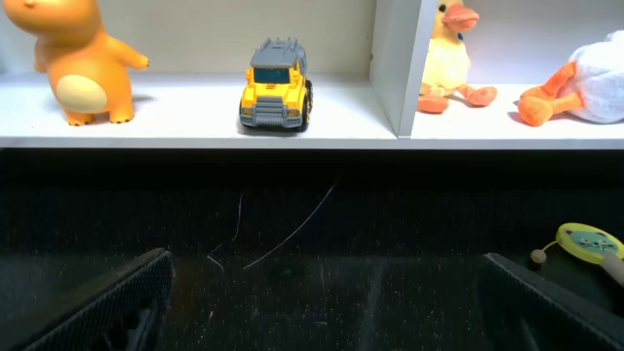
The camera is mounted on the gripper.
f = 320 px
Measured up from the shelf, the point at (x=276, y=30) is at 0.057 metres.
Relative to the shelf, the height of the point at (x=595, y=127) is 0.000 metres.
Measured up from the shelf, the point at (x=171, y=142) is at 0.000 metres.
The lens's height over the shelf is 0.137 metres.
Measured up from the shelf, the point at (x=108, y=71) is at 0.051 metres.
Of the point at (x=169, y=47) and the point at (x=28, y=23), the point at (x=169, y=47) is lower.
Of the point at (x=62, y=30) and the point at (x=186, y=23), the point at (x=62, y=30) is higher.
